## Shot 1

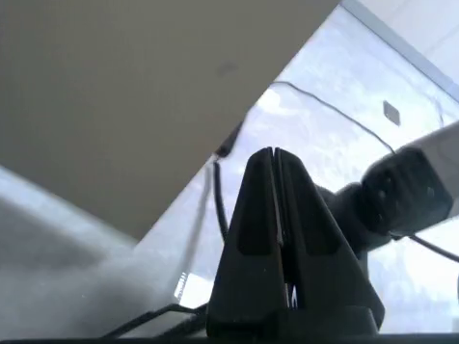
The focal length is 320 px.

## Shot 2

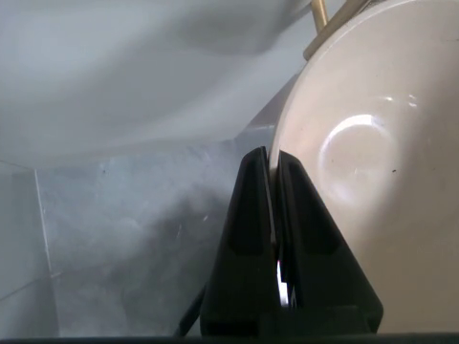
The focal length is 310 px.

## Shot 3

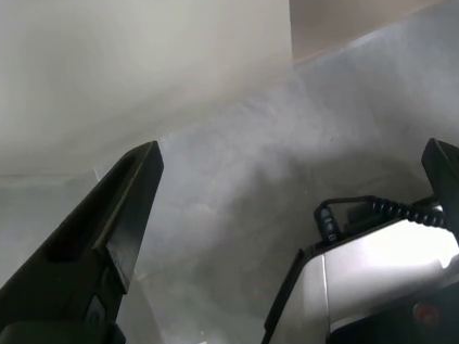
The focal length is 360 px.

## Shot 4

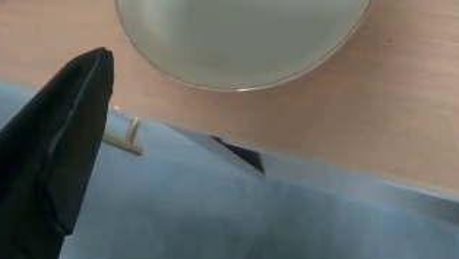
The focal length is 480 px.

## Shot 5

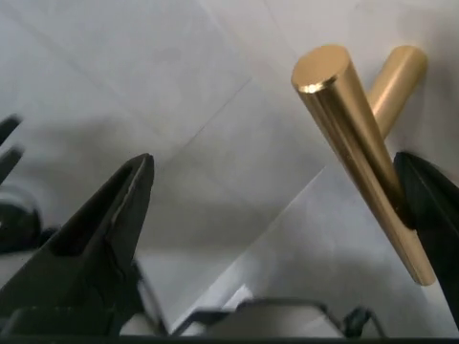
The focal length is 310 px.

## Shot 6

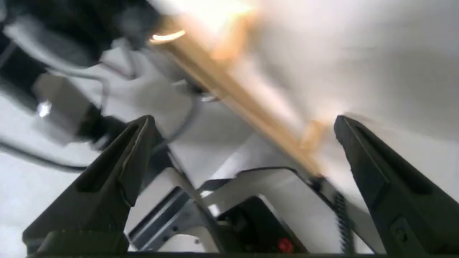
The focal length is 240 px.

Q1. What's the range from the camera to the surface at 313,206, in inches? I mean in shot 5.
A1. 32.9

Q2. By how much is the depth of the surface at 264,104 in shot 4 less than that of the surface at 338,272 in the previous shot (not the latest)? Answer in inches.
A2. 19.6

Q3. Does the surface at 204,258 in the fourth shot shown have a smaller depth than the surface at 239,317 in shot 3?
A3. no

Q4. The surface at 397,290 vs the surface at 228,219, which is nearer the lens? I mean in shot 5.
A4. surface at 397,290

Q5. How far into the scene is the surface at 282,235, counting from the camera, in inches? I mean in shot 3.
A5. 26.6

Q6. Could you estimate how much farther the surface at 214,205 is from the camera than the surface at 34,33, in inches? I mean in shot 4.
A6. 30.2

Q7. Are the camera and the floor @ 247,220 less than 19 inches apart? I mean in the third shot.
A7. no

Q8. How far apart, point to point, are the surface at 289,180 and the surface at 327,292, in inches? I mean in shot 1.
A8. 1.5

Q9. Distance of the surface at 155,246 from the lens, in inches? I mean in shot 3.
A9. 28.2

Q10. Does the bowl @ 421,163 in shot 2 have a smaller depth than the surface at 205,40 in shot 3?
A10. yes

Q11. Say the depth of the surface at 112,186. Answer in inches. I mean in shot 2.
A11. 28.1

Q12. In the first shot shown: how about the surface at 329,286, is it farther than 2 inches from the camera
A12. yes

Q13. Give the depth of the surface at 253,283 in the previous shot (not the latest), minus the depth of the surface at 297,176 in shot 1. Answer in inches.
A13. 29.2

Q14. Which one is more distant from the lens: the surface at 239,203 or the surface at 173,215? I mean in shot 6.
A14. surface at 239,203

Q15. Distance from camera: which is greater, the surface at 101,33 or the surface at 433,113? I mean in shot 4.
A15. surface at 101,33

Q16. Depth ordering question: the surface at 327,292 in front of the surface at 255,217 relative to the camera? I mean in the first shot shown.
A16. yes

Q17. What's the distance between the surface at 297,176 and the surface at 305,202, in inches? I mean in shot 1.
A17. 0.5

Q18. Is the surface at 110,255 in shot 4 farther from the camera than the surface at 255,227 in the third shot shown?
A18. yes

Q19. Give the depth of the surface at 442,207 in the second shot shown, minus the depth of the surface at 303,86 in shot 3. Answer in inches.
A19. -19.6

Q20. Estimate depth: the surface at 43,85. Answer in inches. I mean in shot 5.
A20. 17.1

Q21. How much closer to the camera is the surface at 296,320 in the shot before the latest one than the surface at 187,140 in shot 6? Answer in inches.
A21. 12.8

